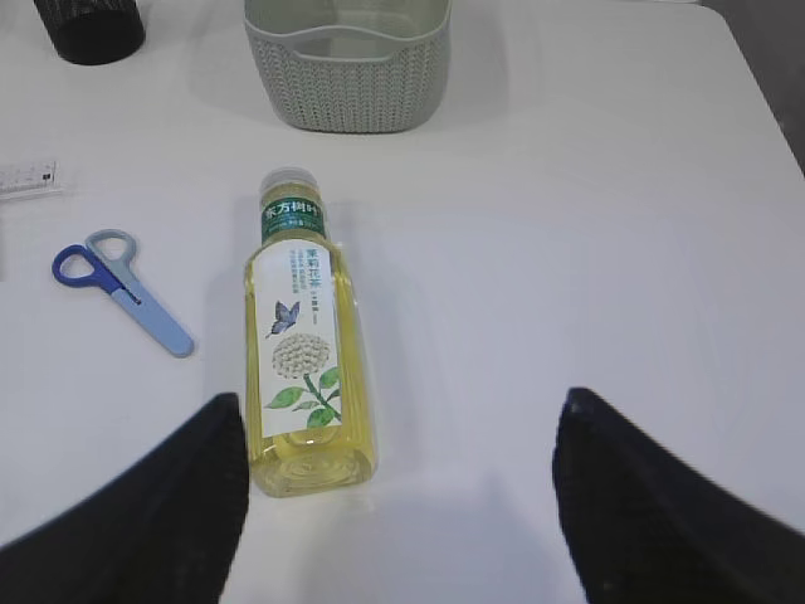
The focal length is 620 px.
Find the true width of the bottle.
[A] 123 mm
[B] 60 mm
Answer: [B]
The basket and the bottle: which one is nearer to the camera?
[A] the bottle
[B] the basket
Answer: [A]
